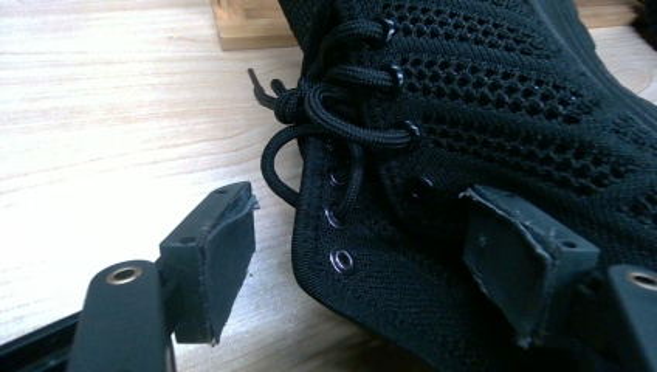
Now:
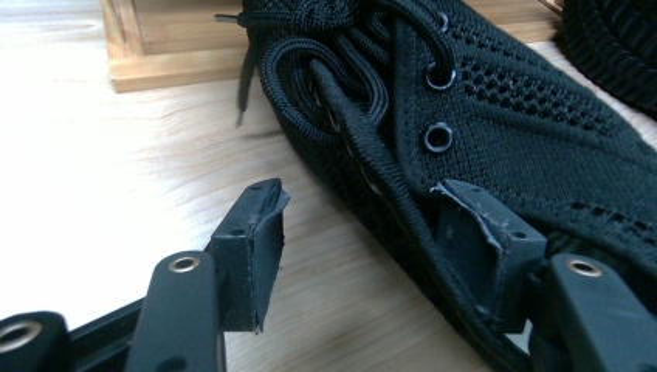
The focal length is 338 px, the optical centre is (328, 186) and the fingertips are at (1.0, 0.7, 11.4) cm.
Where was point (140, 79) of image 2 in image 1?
[243, 39]
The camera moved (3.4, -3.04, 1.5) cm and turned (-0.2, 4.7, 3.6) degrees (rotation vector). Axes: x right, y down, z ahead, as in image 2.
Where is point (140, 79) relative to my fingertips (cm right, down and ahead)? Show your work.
Match in image 1: (243, 39)
Lens distortion: small
Without the rotation = (243, 39) rotated by (0.2, -4.7, -3.6) degrees = (203, 40)
Shift in x = 203 − 140 = 63 px
Pixels from centre = 203 − 328 = -125 px
Depth = (focal length × move right − pixels from centre × move ahead) ÷ shift = (338 × 3.4 − (-125) × 1.5) ÷ 63 = (1149.2 − (-187.5)) ÷ 63 = 1336.7 ÷ 63 = 21.2 cm
Right of the camera ≈ -11.9 cm
Down from the camera ≈ -6.8 cm
From the fingertips = (right, down, depth) − fingertips = (-11.9, -6.8, 21.2) − (1.0, 0.7, 11.4) = (-12.9, -7.5, 9.8) cm
Would closing now pinch that exact spot? no
